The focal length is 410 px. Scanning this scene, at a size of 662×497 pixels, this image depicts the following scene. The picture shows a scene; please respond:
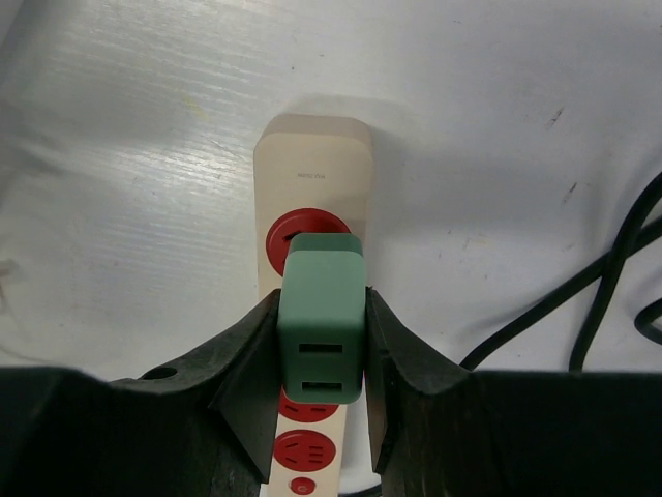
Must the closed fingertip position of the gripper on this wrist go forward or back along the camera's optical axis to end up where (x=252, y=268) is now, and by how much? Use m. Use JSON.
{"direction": "forward", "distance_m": 0.061}

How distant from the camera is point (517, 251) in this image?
0.663 feet

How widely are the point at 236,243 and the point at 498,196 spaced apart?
5.03 inches

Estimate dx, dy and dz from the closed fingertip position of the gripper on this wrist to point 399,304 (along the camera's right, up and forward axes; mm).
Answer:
(38, -13, 71)

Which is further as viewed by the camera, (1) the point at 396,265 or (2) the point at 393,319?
(1) the point at 396,265

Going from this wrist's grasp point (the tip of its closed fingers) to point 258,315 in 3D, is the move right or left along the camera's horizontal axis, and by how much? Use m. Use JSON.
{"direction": "left", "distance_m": 0.017}

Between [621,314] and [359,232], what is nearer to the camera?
[359,232]

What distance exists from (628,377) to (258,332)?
8.1 centimetres

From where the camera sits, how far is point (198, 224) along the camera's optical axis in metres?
0.20

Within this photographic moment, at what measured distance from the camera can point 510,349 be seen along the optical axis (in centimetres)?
23.4

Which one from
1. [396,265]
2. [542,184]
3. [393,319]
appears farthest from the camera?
[396,265]

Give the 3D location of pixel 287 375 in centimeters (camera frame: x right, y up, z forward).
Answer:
(-1.6, -4.0, 12.5)

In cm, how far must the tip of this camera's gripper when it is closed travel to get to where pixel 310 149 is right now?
5.5

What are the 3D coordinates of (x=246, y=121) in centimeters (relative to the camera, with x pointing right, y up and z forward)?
(-4.0, 5.3, 17.4)

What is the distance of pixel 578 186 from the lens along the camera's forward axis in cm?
18.5

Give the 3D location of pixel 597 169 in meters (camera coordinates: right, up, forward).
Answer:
(0.116, 0.035, 0.181)

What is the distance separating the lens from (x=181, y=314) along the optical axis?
0.742 feet

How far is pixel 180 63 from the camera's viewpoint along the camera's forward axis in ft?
0.54

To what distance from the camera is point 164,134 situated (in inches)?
6.97

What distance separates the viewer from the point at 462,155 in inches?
7.06

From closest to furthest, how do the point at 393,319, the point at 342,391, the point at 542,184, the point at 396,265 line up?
the point at 393,319 → the point at 342,391 → the point at 542,184 → the point at 396,265

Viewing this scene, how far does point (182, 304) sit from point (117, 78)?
0.381ft

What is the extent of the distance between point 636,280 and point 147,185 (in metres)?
0.25

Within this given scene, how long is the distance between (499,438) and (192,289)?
0.21m

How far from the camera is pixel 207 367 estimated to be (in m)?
0.08

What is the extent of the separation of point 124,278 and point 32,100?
9.1 cm

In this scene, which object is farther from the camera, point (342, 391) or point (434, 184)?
point (434, 184)
